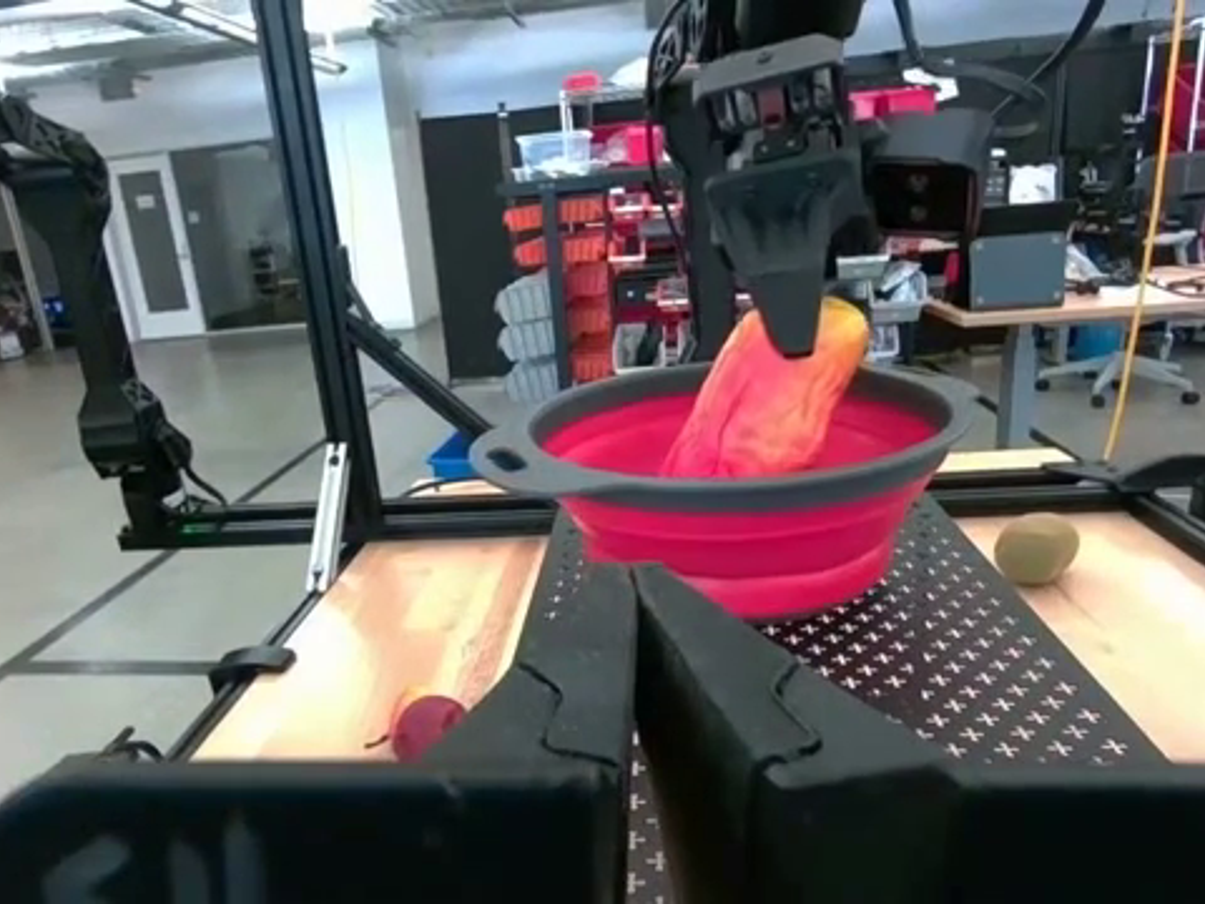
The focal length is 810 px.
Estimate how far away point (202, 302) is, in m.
5.511
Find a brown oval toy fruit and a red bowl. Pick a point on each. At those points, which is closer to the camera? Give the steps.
Brown oval toy fruit: at (1035, 548), depth ≈ 61.3 cm
Red bowl: at (774, 541), depth ≈ 30.1 cm
Depths: 30.1 < 61.3
Closer to the camera: red bowl
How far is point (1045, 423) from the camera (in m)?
3.436
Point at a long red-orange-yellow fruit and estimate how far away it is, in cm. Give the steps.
Pixel: (751, 435)
Opposite edges: (714, 367), (826, 424)
Size in the image = √((826 - 714)² + (424 - 367)²) = 126 px
True size ≈ 5.1 cm
Distance = focal length · true size / size in the image = 810 · 5.1 / 126 = 32.8 cm
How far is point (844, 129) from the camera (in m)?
0.315
